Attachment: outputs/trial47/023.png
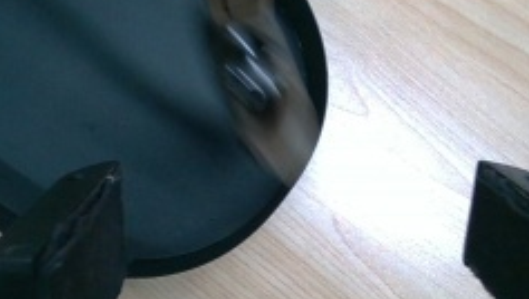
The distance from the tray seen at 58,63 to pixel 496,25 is 21.1 cm.
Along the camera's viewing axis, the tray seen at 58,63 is 21.4 cm out.
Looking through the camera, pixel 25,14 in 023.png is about 21.4 cm away.
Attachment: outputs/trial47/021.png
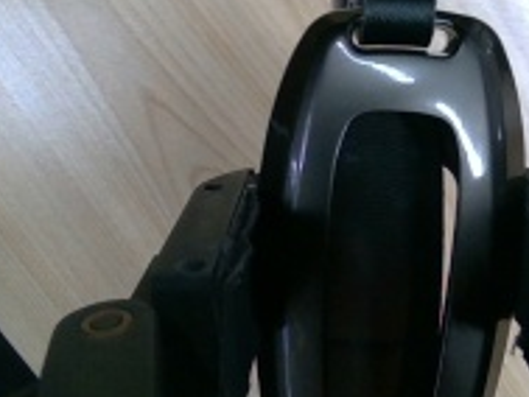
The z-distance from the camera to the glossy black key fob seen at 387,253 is 9.4 cm.
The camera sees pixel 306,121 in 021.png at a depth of 9.0 cm.
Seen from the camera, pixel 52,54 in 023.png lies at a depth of 21.4 cm.
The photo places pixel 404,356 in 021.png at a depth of 9.7 cm.
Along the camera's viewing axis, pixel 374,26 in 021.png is 8.7 cm out.
